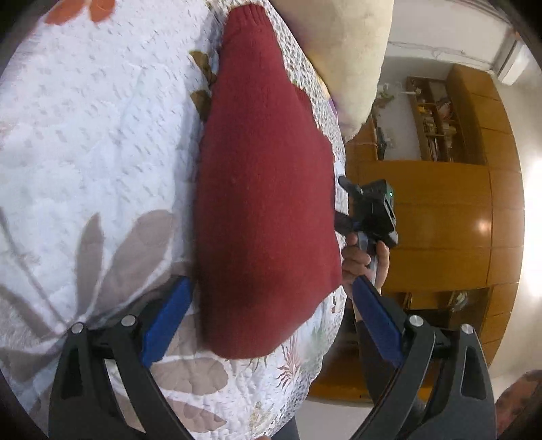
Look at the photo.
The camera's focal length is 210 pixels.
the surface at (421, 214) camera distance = 138.0 centimetres
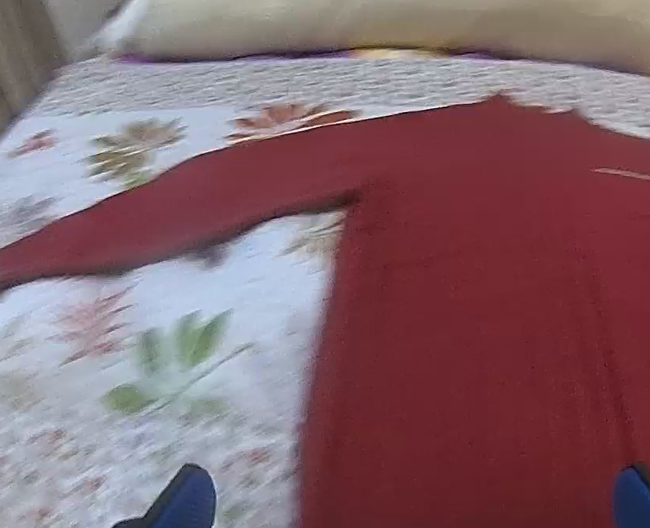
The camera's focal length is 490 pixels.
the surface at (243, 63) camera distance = 76.7 centimetres
